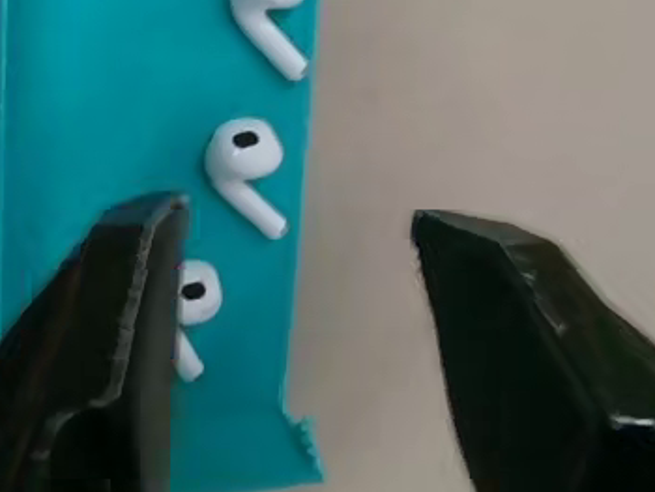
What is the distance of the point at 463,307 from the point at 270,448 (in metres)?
0.095

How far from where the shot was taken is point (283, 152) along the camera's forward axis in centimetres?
17.1

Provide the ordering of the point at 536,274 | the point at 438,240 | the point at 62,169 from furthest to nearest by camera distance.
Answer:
the point at 62,169, the point at 438,240, the point at 536,274

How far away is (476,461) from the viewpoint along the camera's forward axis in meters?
0.089

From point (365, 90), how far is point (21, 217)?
85 mm

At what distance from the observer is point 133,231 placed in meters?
0.080

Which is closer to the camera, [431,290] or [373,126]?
[431,290]

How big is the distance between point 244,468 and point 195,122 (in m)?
0.078

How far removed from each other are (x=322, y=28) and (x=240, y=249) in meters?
0.055

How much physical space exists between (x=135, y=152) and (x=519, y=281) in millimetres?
102

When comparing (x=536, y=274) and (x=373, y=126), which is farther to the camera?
(x=373, y=126)

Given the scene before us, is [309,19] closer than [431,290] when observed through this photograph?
No

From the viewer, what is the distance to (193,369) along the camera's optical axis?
6.72 inches

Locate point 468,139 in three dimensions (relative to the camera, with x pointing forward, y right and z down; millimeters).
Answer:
(191, 36, -27)

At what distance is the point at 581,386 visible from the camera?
2.73 inches

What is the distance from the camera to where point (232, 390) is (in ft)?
0.585

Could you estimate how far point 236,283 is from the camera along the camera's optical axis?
0.173 metres

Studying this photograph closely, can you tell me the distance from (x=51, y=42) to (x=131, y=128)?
25 mm

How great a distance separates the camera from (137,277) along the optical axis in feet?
0.237

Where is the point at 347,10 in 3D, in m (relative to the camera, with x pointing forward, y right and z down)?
(0.171, 0.005, -0.056)

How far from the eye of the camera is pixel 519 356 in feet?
0.254

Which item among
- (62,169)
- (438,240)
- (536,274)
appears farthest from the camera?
(62,169)

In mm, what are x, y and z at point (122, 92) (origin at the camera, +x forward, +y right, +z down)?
(153, -44, -33)
